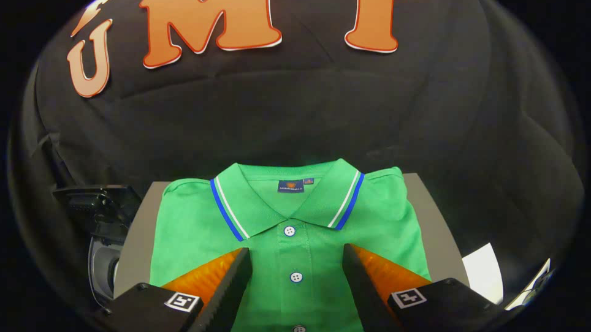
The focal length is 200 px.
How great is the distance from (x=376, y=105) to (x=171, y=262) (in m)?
0.636

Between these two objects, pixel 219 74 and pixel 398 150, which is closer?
pixel 219 74

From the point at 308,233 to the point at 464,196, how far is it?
3.886 ft

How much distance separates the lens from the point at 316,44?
40.4cm

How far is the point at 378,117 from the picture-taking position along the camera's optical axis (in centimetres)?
57.6

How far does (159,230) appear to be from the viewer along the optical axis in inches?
6.33

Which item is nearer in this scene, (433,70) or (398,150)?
(433,70)

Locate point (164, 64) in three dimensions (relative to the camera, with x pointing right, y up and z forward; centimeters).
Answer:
(-35.1, 31.3, 36.8)

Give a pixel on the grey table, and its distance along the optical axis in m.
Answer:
[139,238], 0.155 m

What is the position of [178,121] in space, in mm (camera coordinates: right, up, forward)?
(-354, 155, 505)

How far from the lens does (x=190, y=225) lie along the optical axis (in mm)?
166

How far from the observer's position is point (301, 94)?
0.506 meters

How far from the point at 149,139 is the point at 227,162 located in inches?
11.85

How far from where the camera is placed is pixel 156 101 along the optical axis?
0.443m

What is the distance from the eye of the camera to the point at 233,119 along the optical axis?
534 millimetres

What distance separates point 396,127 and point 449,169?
50.9 cm

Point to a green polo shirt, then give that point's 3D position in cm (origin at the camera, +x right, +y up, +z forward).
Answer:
[291, 287], at (-0.3, -10.3, 11.9)

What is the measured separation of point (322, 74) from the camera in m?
0.469

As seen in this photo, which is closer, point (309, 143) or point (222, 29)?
point (222, 29)
